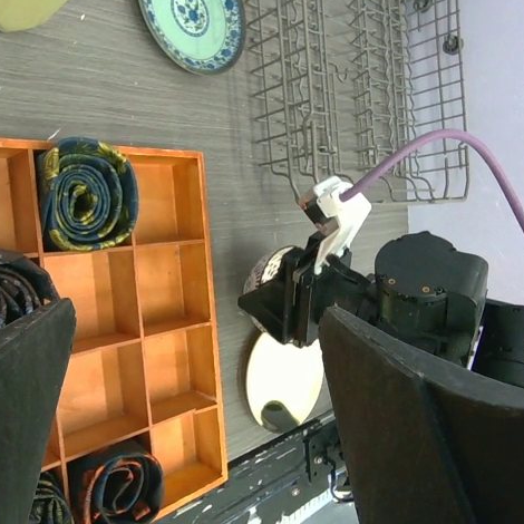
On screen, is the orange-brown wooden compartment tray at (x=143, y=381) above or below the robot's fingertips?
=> Below.
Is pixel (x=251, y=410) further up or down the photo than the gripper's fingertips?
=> Down.
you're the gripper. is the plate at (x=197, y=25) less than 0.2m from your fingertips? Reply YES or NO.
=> NO.
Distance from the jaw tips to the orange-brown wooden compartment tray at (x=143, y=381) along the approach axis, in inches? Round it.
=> Approximately 3in.
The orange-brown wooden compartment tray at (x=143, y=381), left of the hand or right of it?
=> Left.
